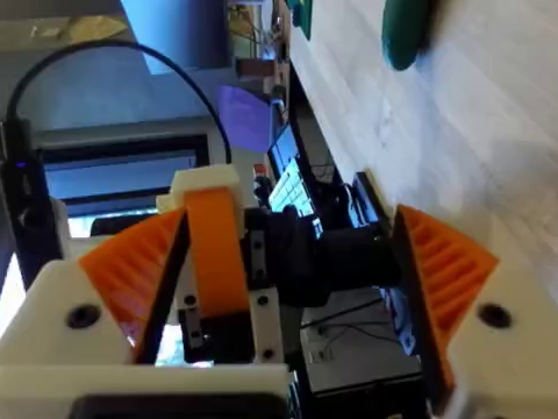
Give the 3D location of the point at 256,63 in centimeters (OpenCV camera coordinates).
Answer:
(-9.1, -58.7, 170.0)

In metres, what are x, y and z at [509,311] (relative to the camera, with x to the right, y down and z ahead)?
(0.049, 0.022, 0.091)

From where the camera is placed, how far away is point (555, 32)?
7.82 inches

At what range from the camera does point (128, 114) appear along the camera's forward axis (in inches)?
140.52

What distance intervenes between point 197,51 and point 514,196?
1.779 meters

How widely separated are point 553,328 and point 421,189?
27.9cm

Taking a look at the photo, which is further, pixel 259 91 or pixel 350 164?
pixel 259 91

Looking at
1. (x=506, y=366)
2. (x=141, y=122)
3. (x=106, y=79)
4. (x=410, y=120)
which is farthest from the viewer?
(x=141, y=122)

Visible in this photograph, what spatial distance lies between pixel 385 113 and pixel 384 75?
0.036m

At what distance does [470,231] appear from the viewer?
0.953 ft

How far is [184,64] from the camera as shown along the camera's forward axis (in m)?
1.880

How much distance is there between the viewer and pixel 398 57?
1.056 feet

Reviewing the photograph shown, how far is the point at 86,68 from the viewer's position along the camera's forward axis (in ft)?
10.536

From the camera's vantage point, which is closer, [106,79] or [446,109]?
[446,109]

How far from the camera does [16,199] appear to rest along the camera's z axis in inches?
10.53

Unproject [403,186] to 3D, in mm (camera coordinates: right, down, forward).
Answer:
(115, -21, 390)

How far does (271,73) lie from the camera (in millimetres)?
1724

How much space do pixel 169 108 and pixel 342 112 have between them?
10.696 ft

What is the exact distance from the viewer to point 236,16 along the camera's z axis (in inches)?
80.44

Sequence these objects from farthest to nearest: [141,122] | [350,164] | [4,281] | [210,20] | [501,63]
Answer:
[141,122]
[4,281]
[210,20]
[350,164]
[501,63]

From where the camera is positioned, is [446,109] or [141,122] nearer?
[446,109]

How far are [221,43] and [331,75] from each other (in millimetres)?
1362

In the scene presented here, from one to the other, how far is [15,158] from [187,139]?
140.55 inches
